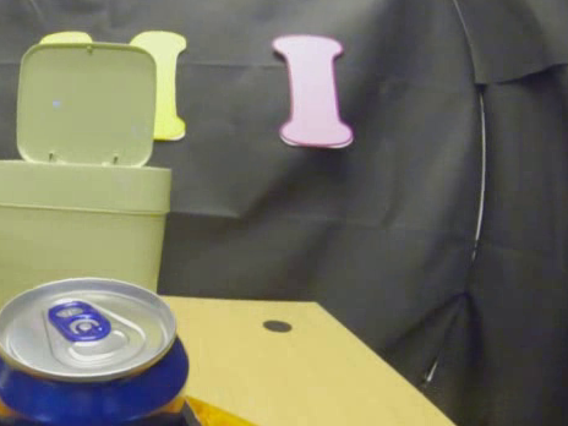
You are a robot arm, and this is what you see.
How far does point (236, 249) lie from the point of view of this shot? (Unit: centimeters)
86.3 centimeters
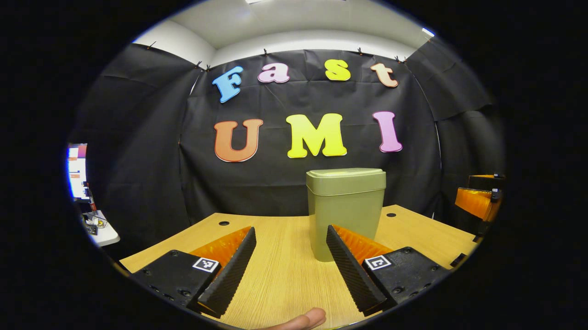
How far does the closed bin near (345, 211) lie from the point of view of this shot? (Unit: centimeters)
28.7 centimeters
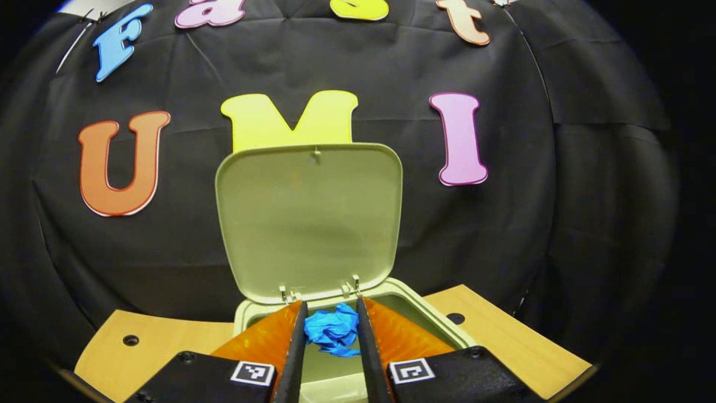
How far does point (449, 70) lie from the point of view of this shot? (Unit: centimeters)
56.6 centimeters
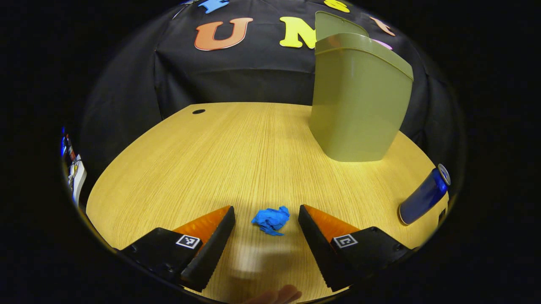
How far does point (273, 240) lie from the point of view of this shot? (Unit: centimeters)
12.1 centimeters
